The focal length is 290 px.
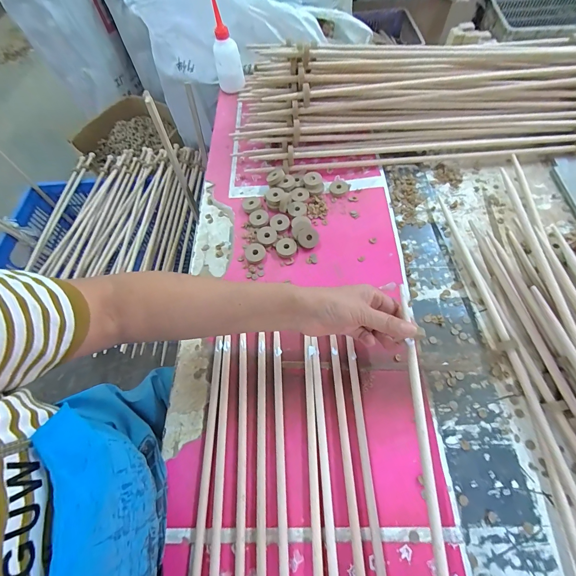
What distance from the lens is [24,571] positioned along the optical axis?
0.536ft

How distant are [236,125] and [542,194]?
24.21 inches

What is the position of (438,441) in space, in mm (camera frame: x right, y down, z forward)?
(188, 191, 367)

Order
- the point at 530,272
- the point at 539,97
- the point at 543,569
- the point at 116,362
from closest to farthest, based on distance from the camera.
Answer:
the point at 543,569
the point at 530,272
the point at 539,97
the point at 116,362

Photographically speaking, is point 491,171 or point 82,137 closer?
point 491,171

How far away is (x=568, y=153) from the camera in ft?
1.776

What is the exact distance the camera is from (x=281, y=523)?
0.336m

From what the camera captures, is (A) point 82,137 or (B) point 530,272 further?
(A) point 82,137

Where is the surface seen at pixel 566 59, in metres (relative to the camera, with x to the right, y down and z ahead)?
(0.509, -0.418, 0.538)

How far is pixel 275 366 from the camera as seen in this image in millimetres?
415

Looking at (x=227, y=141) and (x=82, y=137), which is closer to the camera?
(x=227, y=141)

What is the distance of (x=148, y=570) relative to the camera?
25.5 centimetres

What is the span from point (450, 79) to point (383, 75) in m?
0.123

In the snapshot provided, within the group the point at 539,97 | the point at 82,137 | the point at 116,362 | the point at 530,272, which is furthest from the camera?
the point at 82,137

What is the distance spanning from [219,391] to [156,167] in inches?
32.43

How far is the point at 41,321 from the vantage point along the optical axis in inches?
9.14

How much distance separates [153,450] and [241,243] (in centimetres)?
33.2

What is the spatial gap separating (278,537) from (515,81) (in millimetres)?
815

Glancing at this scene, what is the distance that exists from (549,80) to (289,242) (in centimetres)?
56.3

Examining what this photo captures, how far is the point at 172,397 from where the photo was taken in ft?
1.336

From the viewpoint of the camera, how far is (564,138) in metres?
0.540

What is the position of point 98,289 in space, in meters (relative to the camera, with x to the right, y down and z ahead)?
(-0.192, 0.001, 0.298)

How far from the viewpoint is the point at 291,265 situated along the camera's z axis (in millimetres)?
493
